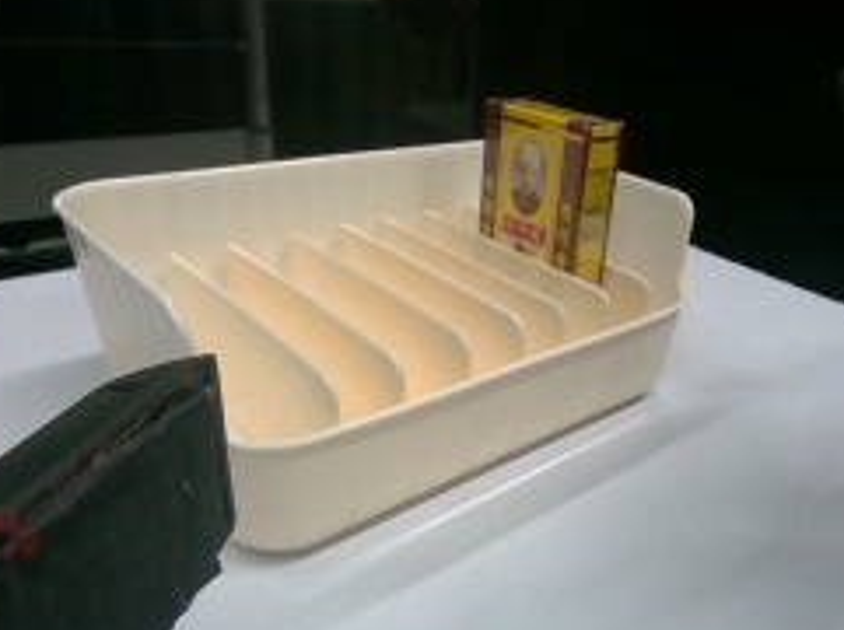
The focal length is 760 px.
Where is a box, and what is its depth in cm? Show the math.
Location: (551, 145)
Opposite edges: (536, 256), (556, 107)
Span in the image = sqrt((556 - 536)^2 + (256 - 107)^2) = 150 px
Real span: about 6.4 cm
Distance = focal length * real span / span in the image = 760 * 6.4 / 150 = 32.4 cm
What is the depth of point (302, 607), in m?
0.233
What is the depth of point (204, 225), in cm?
31.1
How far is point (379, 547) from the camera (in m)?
0.260
